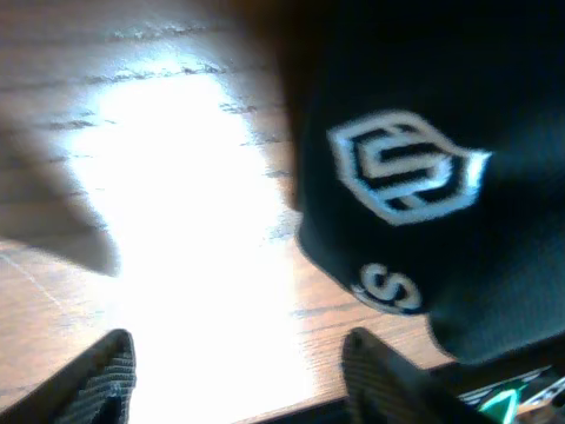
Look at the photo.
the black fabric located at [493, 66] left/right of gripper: right
